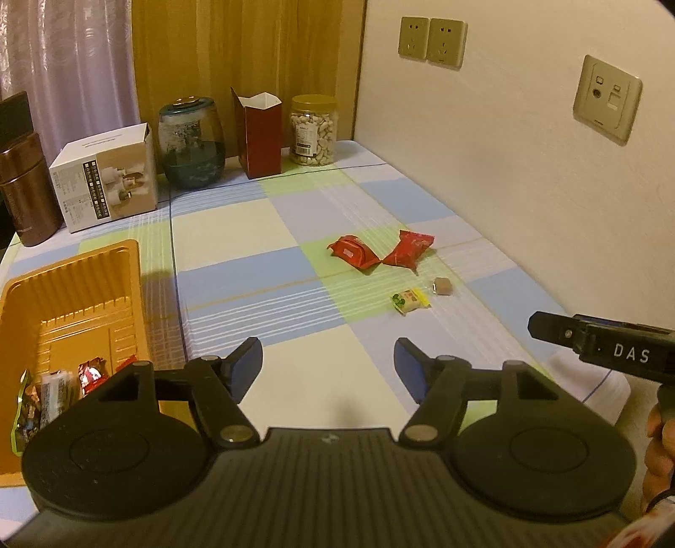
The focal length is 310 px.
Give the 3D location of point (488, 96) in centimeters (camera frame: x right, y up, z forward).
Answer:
(24.6, 26.1, 38.8)

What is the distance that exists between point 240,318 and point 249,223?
0.187 meters

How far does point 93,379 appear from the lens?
0.757 ft

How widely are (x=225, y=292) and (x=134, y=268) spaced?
112mm

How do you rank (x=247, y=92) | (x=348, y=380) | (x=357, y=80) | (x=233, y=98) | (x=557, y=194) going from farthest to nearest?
(x=357, y=80)
(x=247, y=92)
(x=233, y=98)
(x=557, y=194)
(x=348, y=380)

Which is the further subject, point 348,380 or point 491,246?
point 491,246

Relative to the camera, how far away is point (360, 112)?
71.0 cm

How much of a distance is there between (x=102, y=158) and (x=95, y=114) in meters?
1.054

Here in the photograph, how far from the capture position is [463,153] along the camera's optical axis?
477 mm

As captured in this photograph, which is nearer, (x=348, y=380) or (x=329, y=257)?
(x=348, y=380)

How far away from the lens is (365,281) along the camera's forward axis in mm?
387

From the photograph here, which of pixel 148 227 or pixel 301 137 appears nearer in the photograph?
pixel 148 227

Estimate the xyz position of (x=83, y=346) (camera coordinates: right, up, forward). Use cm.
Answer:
(-28.4, -9.3, 27.4)

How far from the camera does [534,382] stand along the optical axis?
7.4 centimetres

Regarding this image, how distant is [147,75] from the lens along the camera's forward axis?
1.491ft

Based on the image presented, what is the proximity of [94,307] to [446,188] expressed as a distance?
593mm

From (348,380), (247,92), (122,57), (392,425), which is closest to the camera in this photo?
(392,425)

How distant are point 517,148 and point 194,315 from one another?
1.595ft

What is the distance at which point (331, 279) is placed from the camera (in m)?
0.387

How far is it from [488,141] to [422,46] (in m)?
0.228

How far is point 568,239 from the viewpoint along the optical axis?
33.8 cm

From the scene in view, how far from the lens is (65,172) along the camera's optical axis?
360 millimetres

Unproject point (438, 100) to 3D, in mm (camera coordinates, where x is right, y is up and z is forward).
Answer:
(196, 298, 484)
